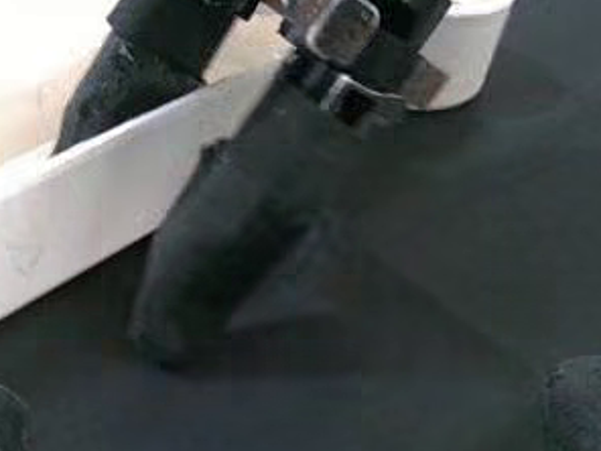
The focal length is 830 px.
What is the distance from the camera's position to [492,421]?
8.17 inches

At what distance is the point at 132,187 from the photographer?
21.6cm

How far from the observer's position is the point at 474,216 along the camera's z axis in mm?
262

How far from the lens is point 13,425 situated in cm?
8.9

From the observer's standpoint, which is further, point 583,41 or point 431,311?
point 583,41

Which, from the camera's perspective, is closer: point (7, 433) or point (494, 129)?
point (7, 433)

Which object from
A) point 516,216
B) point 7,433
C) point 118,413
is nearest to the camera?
point 7,433

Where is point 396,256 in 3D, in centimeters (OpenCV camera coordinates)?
(2.8, 0.9, 24.2)

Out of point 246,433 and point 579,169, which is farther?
point 579,169

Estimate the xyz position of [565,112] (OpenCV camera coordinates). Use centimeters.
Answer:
(9.5, -4.0, 31.1)

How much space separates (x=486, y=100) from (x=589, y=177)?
0.05 metres

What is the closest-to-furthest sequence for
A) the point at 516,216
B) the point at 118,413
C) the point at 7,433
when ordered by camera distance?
1. the point at 7,433
2. the point at 118,413
3. the point at 516,216

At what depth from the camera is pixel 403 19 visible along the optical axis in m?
0.18

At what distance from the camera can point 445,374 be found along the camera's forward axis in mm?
214

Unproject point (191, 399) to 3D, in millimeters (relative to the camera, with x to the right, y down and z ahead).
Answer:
(-26, 42, 196)

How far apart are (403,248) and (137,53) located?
9.5 cm

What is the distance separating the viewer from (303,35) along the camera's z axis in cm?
17.2

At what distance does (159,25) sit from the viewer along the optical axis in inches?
7.90

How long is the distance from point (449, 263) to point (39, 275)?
0.12m

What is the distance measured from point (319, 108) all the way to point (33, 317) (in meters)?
0.09

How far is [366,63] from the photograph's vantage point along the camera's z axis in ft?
0.58

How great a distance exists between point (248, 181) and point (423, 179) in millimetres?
100

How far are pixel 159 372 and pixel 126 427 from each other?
0.68 inches
